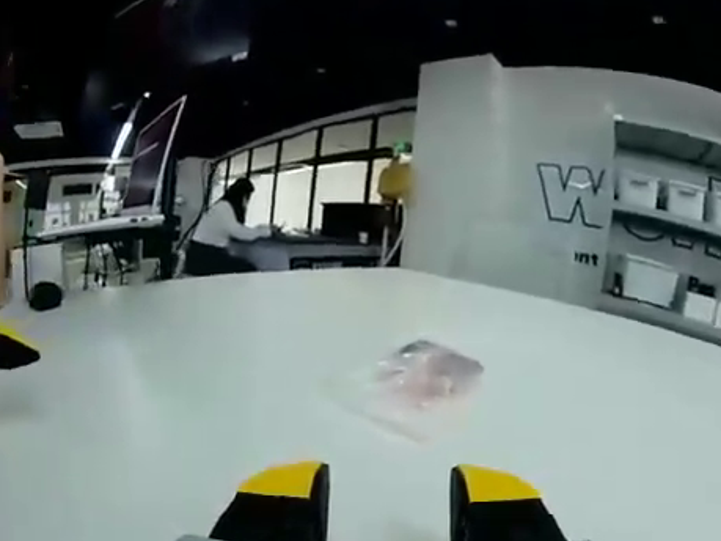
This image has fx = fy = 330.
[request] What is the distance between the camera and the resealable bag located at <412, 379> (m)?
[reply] Roughly 0.265 m.
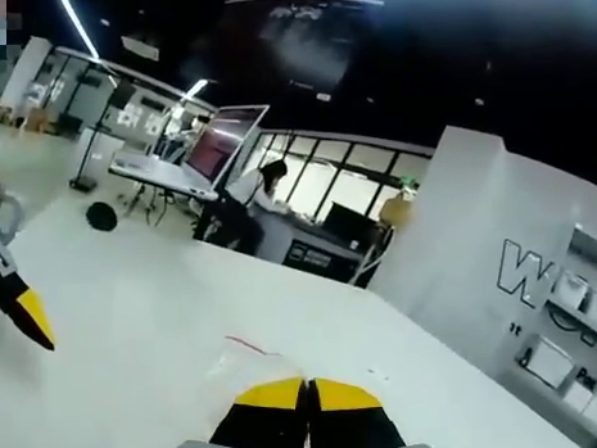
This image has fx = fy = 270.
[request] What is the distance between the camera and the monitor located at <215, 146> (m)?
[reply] Roughly 0.714 m.
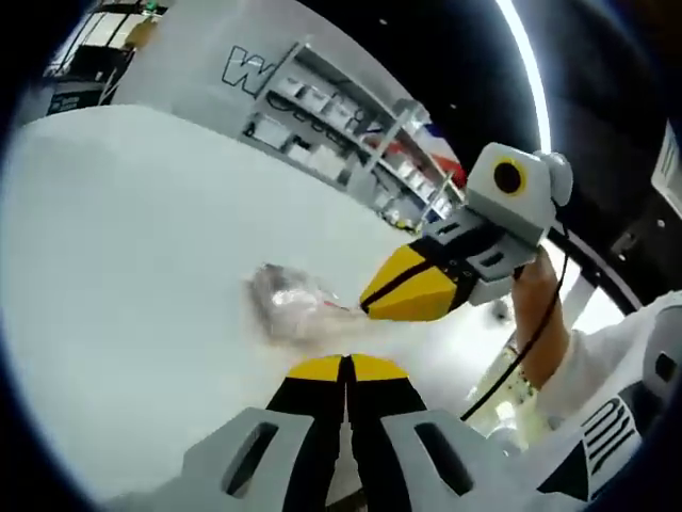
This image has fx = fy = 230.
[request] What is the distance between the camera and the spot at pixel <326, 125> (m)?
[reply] Roughly 2.631 m.
